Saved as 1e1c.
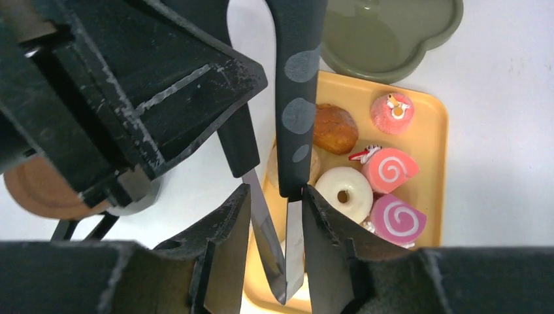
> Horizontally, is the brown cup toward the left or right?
Left
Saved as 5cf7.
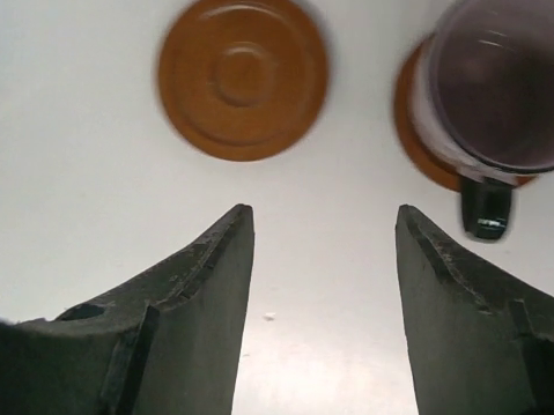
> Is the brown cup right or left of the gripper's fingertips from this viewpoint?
Right
